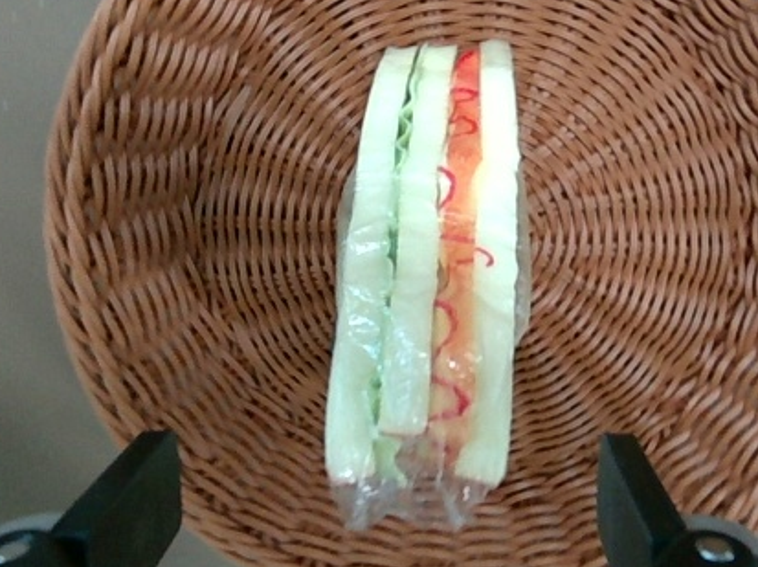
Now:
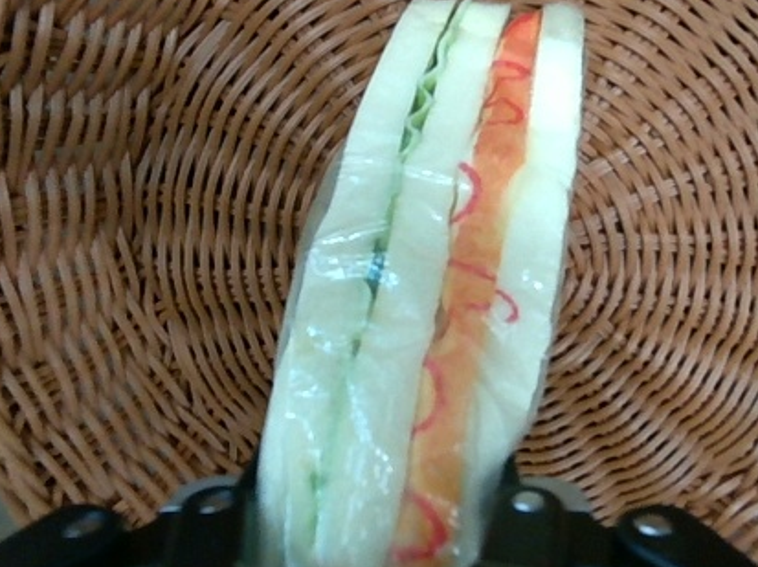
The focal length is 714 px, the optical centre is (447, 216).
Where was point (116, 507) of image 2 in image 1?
[215, 464]
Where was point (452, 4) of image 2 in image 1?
[414, 51]
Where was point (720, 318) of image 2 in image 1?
[654, 254]
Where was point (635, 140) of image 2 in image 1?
[565, 128]
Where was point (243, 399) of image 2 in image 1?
[298, 373]
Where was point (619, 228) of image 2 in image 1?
[564, 195]
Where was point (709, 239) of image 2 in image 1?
[633, 194]
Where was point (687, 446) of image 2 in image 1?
[649, 359]
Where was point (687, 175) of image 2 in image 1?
[608, 148]
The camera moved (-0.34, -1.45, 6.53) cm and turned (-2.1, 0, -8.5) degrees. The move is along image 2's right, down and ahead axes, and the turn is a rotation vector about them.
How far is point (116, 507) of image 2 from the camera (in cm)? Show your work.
In image 1: (215, 464)
Lens distortion: small
With the camera's turn undone = (215, 464) rotated by (2.1, 0, 8.5) degrees = (186, 399)
Parallax in y = 399 - 507 = -108 px
Pixels from centre = 399 - 216 = 183 px
Depth = (focal length * move down - pixels from centre * move ahead) / parallax = (714 * (-1.45) - 183 * 6.53) / (-108) = (-1035.3 - 1194.99) / (-108) = -2230.29 / (-108) = 20.7 cm
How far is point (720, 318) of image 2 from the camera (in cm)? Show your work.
In image 1: (654, 254)
Lens distortion: small
With the camera's turn undone = (654, 254) rotated by (2.1, 0, 8.5) degrees = (648, 258)
Parallax in x = 648 - 720 = -72 px
Pixels from centre = 648 - 447 = 201 px
Depth = (focal length * move right - pixels from centre * move ahead) / parallax = (714 * (-0.34) - 201 * 6.53) / (-72) = (-242.76 - 1312.53) / (-72) = -1555.29 / (-72) = 21.6 cm
